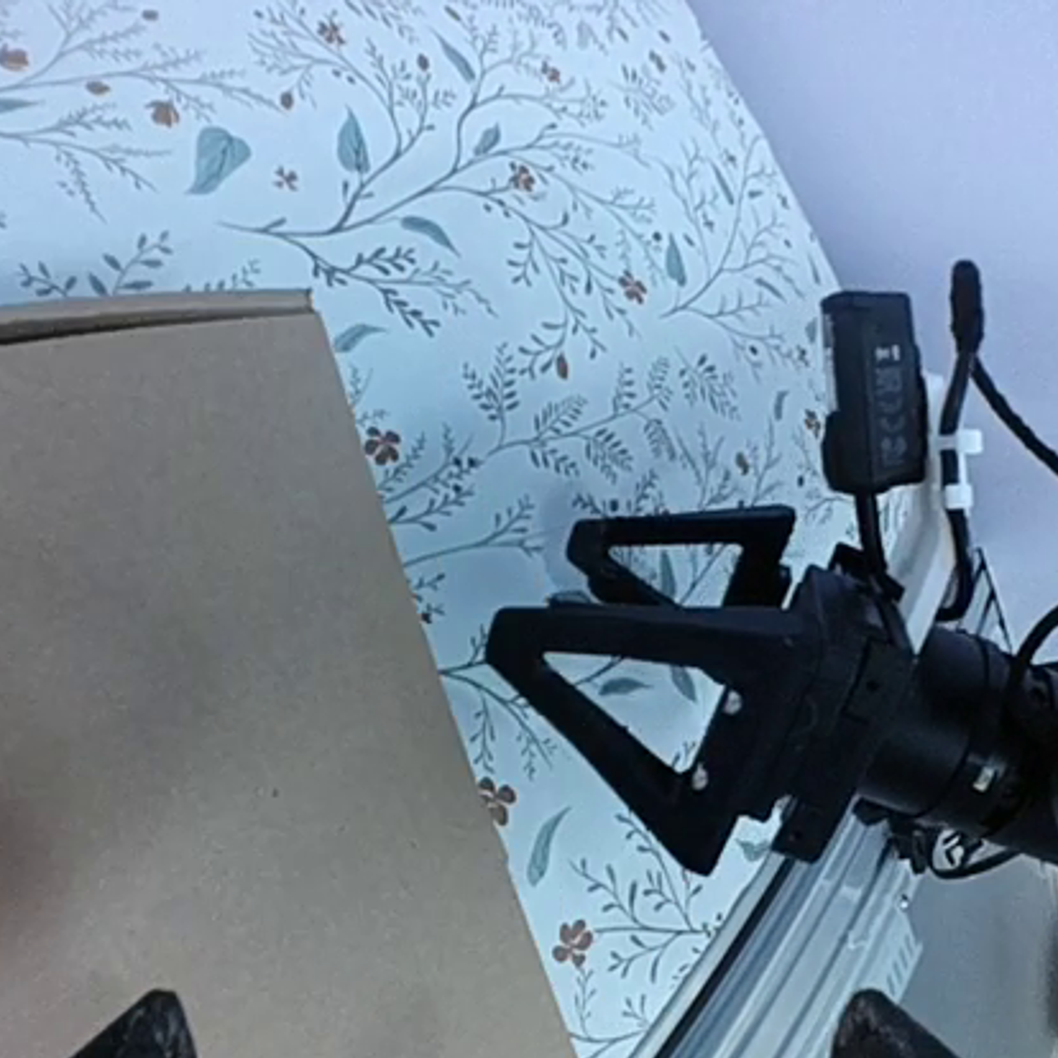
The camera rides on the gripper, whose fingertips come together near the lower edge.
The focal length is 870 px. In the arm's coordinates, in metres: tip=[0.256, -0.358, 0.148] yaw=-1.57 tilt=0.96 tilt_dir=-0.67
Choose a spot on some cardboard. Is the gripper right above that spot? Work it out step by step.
Cardboard: at (77, 729)
Spot straight below the gripper: (226, 957)
Gap right in the image ~ -0.031 m
Gap up in the image ~ 0.041 m
Image right, in the arm's axes = (cos(yaw), sin(yaw)) = (cos(-1.57), sin(-1.57)) = (0.001, -1.000)
Image up, in the arm's axes = (-sin(yaw), cos(yaw)) = (1.000, 0.001)
Move = gap right * image right + gap up * image up = -0.031 * (0.001, -1.000) + 0.041 * (1.000, 0.001) = (0.041, 0.031) m
New position = tip + move = (0.256, -0.358) + (0.041, 0.031) = (0.297, -0.327) m
Distance to move = sqrt(0.041**2 + 0.031**2) = 0.051 m
Lined up (within 0.02 m)? 0.051 >= 0.02, so no
